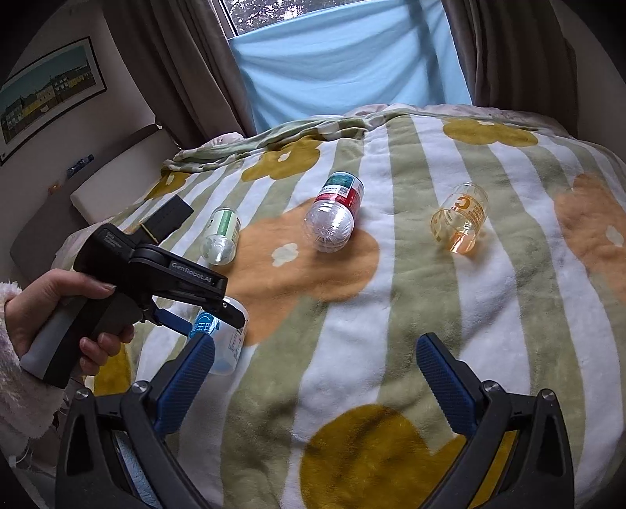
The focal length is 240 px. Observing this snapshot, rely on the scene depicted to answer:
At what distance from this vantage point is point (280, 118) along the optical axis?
1.027 m

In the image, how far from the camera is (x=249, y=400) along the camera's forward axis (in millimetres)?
196

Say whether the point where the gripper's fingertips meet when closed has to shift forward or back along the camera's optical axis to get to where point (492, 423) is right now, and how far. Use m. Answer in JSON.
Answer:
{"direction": "back", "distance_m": 0.082}

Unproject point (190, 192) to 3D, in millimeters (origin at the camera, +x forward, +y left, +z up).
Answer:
(666, 391, 236)

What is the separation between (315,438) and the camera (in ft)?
0.537

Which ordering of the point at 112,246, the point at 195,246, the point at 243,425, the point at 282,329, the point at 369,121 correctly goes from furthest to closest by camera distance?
the point at 369,121, the point at 195,246, the point at 282,329, the point at 243,425, the point at 112,246

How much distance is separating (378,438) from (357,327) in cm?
10.8

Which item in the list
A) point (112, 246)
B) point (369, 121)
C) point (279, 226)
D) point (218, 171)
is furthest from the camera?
point (218, 171)

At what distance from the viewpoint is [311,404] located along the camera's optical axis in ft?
0.596

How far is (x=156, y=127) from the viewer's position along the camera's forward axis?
0.922 meters

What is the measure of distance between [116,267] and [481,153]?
548 mm

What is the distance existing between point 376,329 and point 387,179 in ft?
0.956

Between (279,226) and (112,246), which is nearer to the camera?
(112,246)

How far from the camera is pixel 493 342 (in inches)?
6.45

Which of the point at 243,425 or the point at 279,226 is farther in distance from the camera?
the point at 279,226

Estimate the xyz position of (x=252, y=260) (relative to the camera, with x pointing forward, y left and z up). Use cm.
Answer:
(36.2, 9.4, 1.0)

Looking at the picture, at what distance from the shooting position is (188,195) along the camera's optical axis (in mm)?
655

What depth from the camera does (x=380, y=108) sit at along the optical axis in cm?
71.6

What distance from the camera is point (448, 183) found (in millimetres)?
341

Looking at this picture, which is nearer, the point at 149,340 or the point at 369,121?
the point at 149,340

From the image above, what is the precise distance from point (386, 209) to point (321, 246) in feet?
0.406

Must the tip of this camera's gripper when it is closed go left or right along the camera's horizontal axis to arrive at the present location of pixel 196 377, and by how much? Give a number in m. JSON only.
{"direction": "left", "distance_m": 0.054}

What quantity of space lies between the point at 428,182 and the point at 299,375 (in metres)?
0.353

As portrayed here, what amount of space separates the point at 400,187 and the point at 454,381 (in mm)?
359

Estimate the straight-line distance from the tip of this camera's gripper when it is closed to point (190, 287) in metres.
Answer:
0.088

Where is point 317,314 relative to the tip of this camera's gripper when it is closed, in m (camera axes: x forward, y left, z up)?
(0.124, -0.003, -0.014)

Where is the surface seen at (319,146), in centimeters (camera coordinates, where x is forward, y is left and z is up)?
(58.6, -1.4, 32.0)
